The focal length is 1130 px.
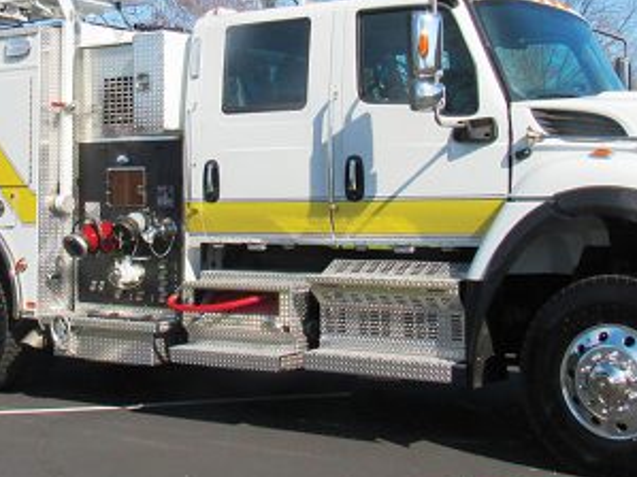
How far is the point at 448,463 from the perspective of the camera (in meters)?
6.41

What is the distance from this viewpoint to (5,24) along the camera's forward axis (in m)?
9.05

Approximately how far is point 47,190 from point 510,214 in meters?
3.72

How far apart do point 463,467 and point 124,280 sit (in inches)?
116

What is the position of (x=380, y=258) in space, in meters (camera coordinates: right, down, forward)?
(0.38, 0.12, 6.99)

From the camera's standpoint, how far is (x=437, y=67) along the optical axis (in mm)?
6113

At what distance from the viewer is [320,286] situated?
6.94 meters

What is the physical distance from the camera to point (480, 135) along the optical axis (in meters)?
6.42

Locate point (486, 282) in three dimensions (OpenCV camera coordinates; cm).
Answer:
(93, 24, 619)

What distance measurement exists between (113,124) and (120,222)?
0.76 metres

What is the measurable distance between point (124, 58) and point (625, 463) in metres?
4.52

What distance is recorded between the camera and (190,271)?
7.77m

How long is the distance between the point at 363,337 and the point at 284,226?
949 millimetres

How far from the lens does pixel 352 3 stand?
7.02 metres

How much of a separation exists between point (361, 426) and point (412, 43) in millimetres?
2567

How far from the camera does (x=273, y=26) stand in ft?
24.2

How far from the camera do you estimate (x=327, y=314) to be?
697 cm

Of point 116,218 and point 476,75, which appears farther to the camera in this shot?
point 116,218

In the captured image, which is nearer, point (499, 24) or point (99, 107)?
point (499, 24)

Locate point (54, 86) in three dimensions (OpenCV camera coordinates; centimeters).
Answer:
(-194, -112, 834)

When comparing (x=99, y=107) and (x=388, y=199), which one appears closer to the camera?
(x=388, y=199)
